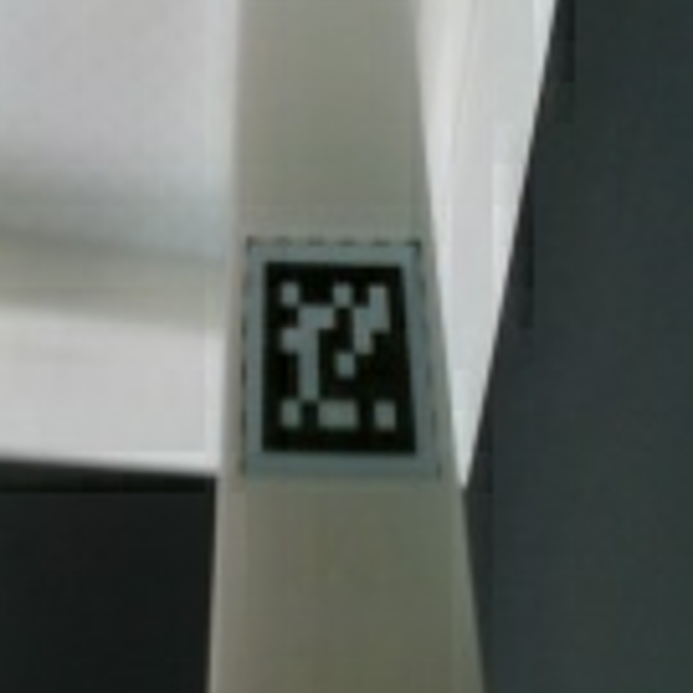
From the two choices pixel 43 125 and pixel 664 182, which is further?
pixel 664 182

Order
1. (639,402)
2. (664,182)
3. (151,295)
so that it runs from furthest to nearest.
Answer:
(639,402) > (664,182) > (151,295)

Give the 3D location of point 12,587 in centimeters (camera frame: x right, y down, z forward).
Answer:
(-11.7, 4.8, 27.8)

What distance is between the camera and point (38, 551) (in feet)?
0.90

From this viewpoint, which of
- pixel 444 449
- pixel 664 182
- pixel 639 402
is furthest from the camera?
pixel 639 402

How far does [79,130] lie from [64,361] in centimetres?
3.8

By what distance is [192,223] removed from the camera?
0.24 metres

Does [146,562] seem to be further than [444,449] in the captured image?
Yes

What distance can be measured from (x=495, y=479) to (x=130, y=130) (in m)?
0.15

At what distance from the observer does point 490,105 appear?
0.22 m

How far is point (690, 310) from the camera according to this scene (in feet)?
0.94

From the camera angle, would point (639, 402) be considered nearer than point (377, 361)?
No

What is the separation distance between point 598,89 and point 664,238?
4.2 cm

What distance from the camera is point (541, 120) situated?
0.26m

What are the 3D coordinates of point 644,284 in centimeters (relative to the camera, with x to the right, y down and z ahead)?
(9.9, -1.1, 27.9)

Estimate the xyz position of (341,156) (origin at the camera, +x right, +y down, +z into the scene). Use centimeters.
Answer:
(-0.1, -1.3, 10.1)

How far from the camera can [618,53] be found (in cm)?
25.2

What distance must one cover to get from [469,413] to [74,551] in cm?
13.8

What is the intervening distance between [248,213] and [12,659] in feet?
0.76

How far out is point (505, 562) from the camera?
0.31 m

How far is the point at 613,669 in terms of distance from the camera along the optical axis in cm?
33.3

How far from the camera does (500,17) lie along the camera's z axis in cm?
21.3

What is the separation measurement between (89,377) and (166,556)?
2.80 inches
